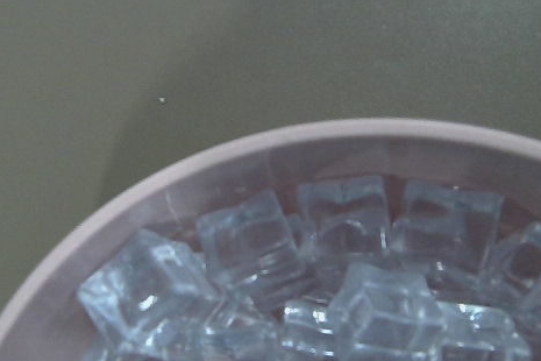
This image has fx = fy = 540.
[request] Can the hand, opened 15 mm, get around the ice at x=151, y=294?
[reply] Nope.
